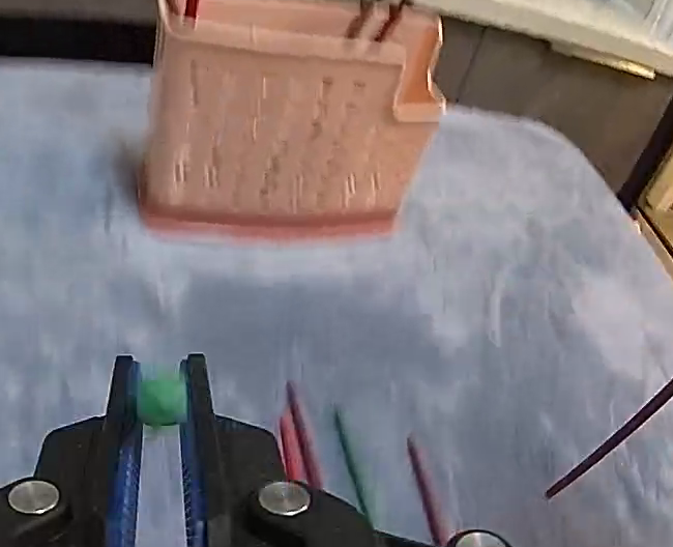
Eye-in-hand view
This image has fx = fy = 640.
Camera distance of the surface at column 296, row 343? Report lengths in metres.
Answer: It's 0.37 m away.
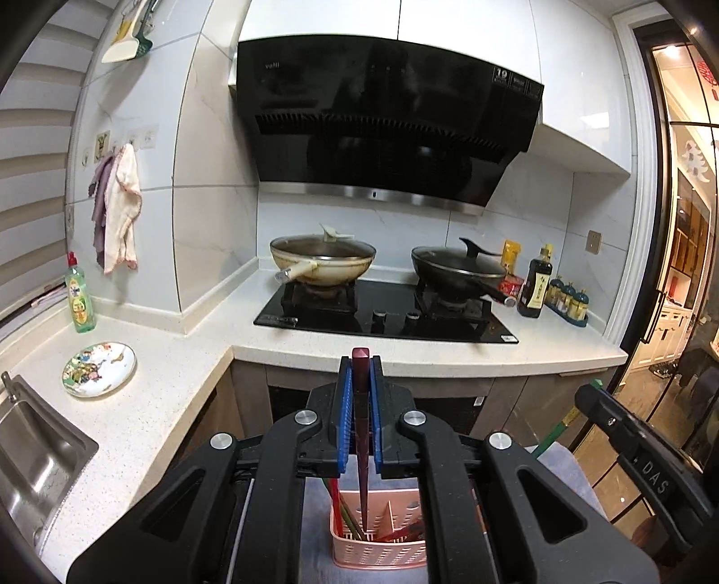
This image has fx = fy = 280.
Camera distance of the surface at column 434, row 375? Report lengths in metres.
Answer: It's 0.62 m away.
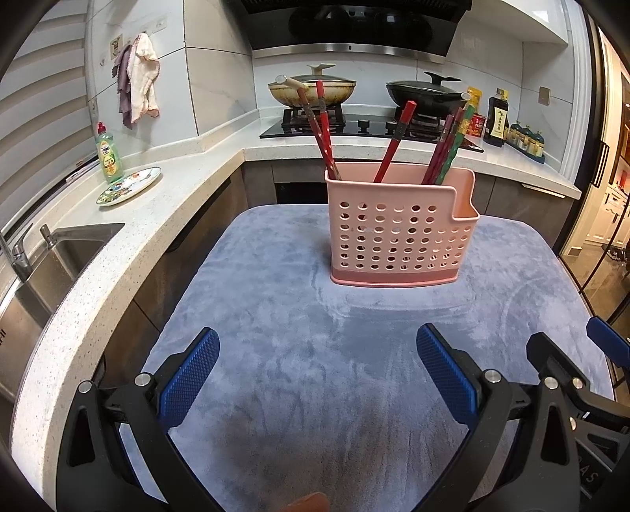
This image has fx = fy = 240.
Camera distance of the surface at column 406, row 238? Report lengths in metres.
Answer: It's 0.26 m away.
